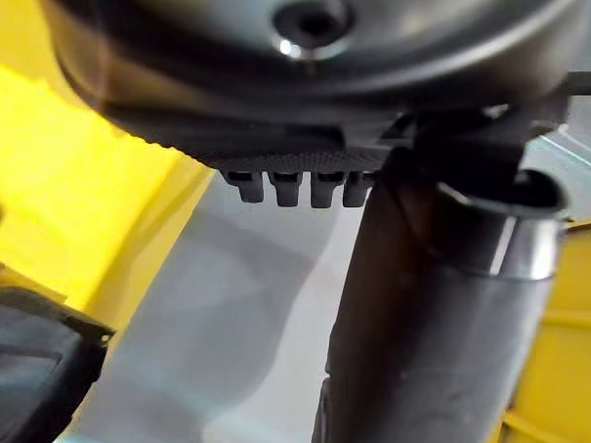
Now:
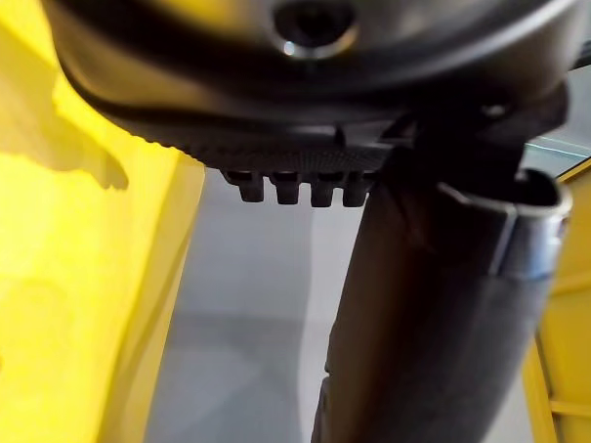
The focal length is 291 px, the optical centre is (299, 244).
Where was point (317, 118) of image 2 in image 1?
on the gripper
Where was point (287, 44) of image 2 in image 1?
moved
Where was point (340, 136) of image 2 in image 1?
on the gripper
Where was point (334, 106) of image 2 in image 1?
on the gripper
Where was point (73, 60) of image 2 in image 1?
on the gripper
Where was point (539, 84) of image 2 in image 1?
on the gripper
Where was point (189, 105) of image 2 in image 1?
on the gripper
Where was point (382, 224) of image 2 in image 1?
on the gripper
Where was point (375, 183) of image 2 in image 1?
on the gripper
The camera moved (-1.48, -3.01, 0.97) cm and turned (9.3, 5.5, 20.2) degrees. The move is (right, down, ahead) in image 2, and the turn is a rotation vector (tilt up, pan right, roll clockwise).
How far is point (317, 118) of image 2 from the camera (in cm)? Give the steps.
In image 1: it moves with the camera, so can't triangulate
Estimated depth ~ 4.8 cm
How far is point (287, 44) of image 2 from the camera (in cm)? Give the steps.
In image 1: it moved, so can't triangulate
Estimated depth ~ 4.2 cm
